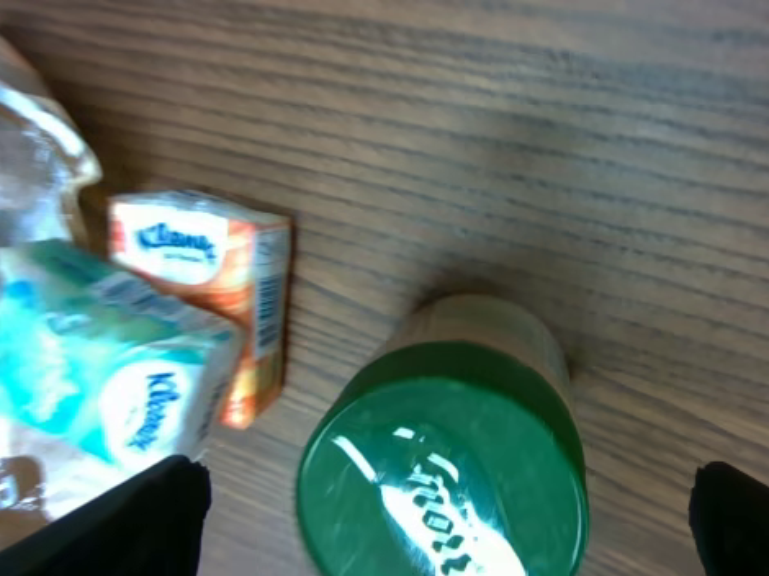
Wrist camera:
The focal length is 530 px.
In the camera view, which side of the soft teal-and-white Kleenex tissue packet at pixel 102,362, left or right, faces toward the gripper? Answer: right
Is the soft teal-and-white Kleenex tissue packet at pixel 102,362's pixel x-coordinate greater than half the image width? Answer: no
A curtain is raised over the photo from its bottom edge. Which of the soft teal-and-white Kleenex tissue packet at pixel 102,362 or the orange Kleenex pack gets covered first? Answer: the soft teal-and-white Kleenex tissue packet
